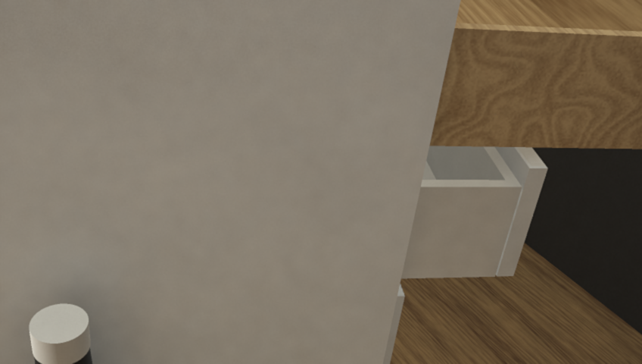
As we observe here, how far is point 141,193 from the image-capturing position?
15.55 inches

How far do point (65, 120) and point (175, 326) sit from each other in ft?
0.50

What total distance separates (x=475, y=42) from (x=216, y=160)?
6.00 inches

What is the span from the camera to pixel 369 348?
0.49 metres

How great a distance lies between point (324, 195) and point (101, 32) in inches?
5.84

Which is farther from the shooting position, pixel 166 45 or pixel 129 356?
pixel 129 356

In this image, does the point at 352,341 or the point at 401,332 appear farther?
the point at 401,332

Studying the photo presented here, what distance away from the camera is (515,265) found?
489mm

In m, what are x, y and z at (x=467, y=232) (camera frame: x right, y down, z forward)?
(0.094, 0.032, 0.469)

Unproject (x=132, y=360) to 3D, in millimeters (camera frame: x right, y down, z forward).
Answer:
(-118, 112, 461)

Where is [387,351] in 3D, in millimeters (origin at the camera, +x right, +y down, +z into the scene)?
(47, 119, 516)

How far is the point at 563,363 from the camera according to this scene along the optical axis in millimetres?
732

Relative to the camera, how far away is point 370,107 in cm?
38.8

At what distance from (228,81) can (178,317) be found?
160 millimetres

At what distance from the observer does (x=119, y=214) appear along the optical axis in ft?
1.31

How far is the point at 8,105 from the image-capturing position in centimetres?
35.6

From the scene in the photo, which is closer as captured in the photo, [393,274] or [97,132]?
[97,132]

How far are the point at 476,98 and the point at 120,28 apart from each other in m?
0.20

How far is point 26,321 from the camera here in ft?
1.42

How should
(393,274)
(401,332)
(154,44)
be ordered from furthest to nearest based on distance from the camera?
1. (401,332)
2. (393,274)
3. (154,44)

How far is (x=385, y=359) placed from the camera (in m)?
0.52

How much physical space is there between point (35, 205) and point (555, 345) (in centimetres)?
55.6

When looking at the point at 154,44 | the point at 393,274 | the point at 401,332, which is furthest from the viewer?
the point at 401,332
